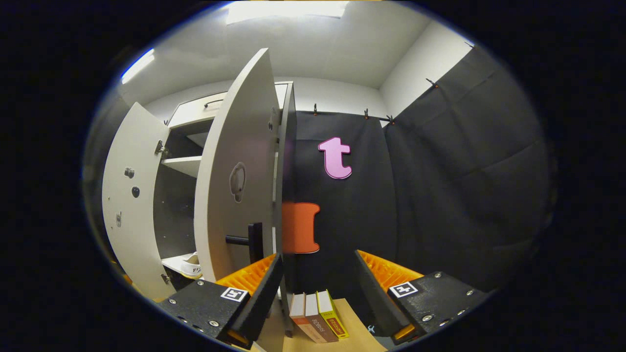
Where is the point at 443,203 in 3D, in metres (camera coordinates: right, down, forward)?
(0.583, 0.118, 0.509)

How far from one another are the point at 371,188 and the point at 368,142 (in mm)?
340

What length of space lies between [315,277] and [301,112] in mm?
1161

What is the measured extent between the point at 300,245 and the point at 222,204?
71.2 cm

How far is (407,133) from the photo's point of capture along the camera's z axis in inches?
30.25

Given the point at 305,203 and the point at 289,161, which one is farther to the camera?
the point at 305,203

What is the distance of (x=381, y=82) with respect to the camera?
1.56m

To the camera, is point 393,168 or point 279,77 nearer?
point 393,168

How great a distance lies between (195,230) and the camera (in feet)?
0.31

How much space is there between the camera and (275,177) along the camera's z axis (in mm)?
361

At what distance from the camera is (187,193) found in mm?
558

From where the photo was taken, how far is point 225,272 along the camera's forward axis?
0.344 ft

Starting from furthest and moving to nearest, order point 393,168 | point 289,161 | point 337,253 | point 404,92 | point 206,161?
1. point 404,92
2. point 393,168
3. point 337,253
4. point 289,161
5. point 206,161

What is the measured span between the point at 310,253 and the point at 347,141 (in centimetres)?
75.6

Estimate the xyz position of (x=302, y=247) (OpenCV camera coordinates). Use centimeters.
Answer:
(-5.2, 39.7, 73.8)

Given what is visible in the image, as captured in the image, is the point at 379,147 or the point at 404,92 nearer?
the point at 379,147

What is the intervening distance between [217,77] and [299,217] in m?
2.15

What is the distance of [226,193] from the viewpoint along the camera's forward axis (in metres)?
0.14

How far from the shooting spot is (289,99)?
428mm

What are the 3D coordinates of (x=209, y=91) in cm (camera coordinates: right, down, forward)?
(-135.8, -131.6, 136.5)

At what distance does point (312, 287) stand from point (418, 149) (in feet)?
3.35

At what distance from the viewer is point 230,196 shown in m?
0.15

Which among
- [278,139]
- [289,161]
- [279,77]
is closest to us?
[278,139]
